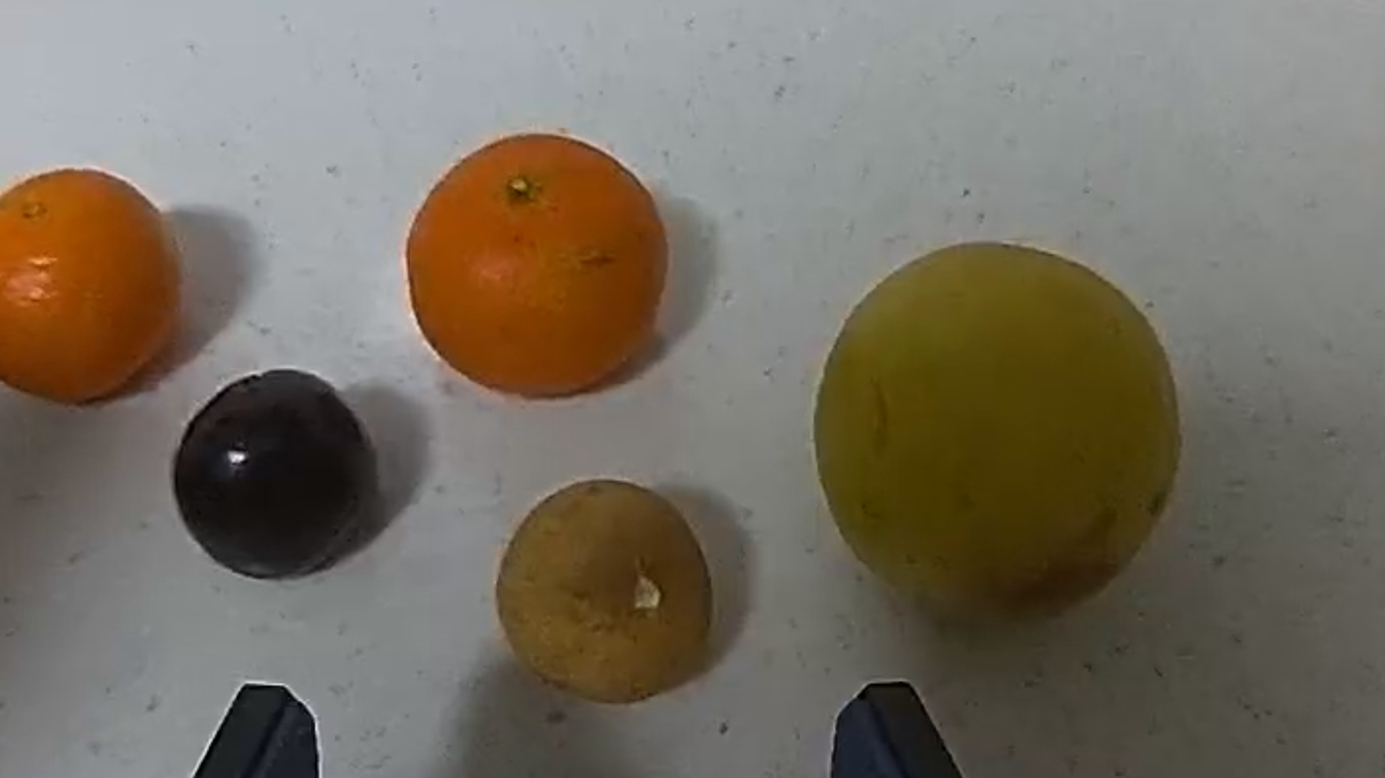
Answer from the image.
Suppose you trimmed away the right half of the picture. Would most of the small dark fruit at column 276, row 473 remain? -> yes
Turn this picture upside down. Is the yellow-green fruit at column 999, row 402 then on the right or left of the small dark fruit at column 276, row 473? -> left
